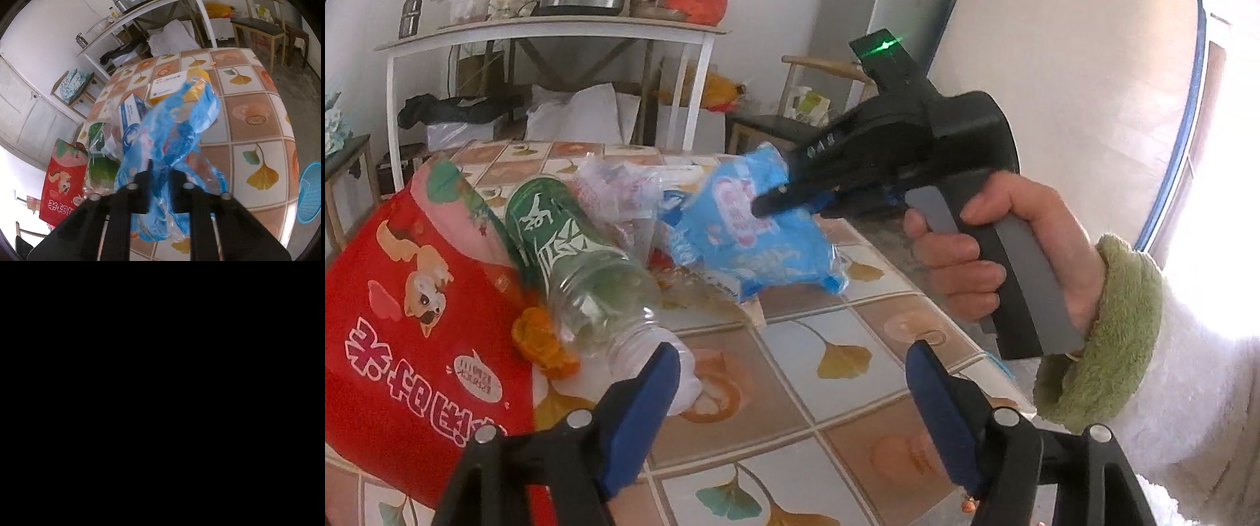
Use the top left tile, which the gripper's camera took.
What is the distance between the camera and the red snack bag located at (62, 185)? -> 0.193 m
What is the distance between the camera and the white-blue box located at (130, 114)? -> 0.211 m
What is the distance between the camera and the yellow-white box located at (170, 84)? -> 0.247 m
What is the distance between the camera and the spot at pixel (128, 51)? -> 1.002 m
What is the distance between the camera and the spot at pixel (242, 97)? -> 0.184 m
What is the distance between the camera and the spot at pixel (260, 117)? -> 0.150 m
